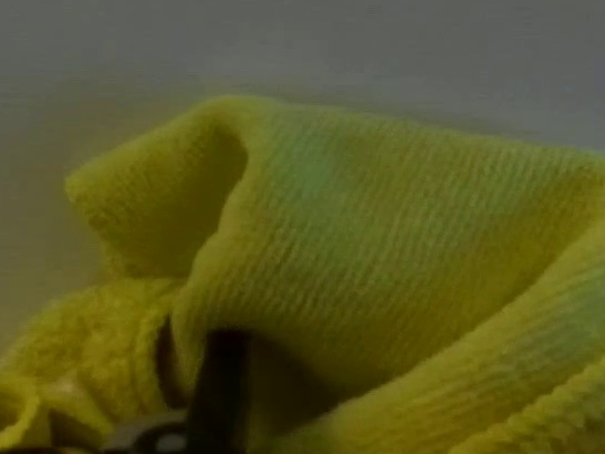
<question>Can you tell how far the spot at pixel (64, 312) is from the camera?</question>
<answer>0.167 m</answer>
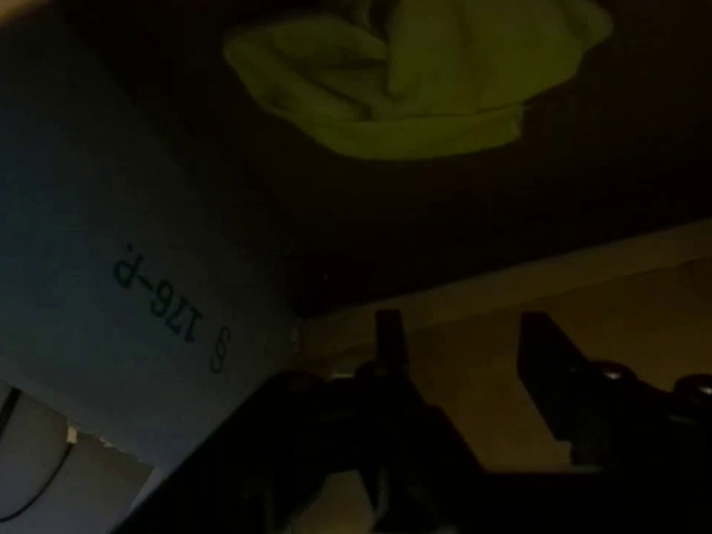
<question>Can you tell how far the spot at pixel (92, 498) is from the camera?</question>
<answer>1.001 m</answer>
